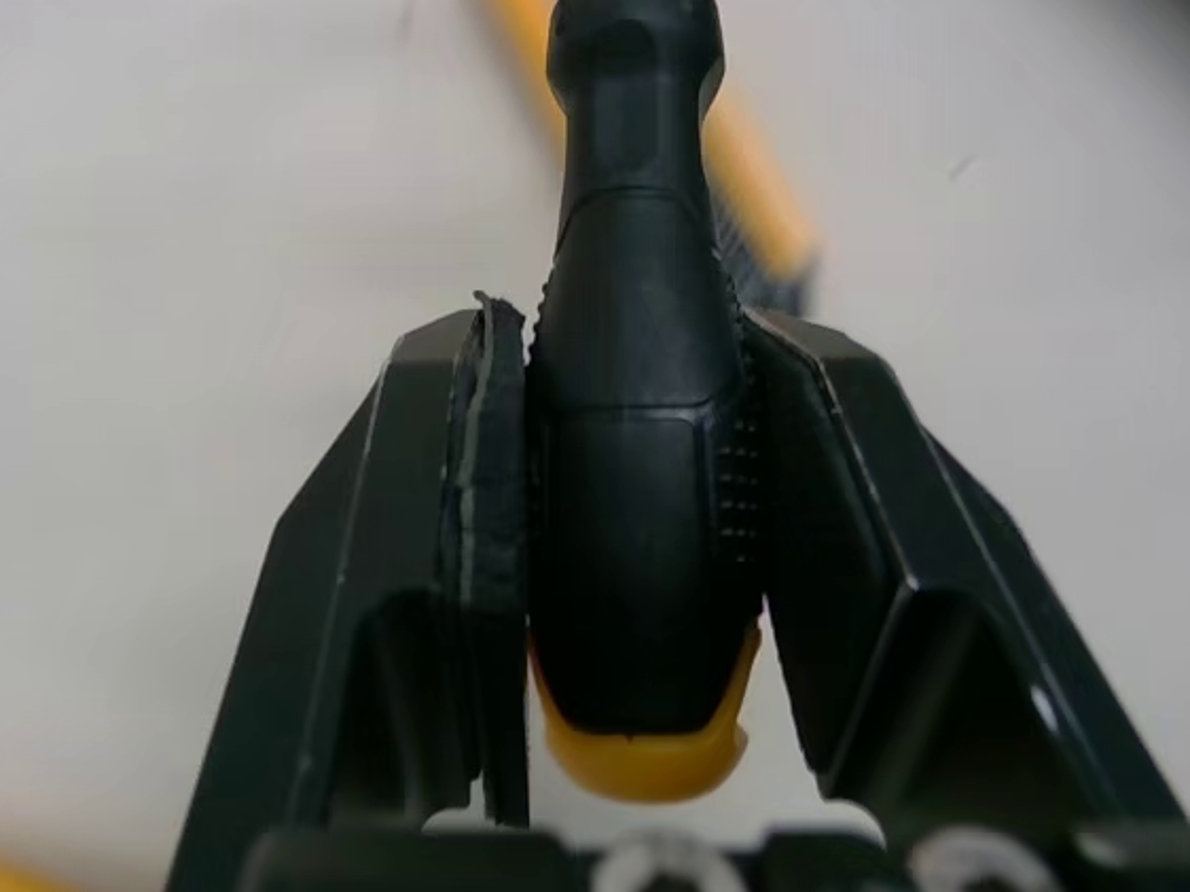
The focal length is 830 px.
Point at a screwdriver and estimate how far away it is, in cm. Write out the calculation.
Position in the image: (642, 393)
Endpoints: (533, 343), (739, 341)
Span in the image = √((739 - 533)² + (343 - 341)²) = 206 px
Real span ≈ 2.0 cm
Distance from the camera = focal length × real span / span in the image = 830 × 2.0 / 206 = 8.1 cm
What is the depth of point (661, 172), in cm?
8.7
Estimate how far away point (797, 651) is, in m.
0.071
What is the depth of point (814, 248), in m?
0.170
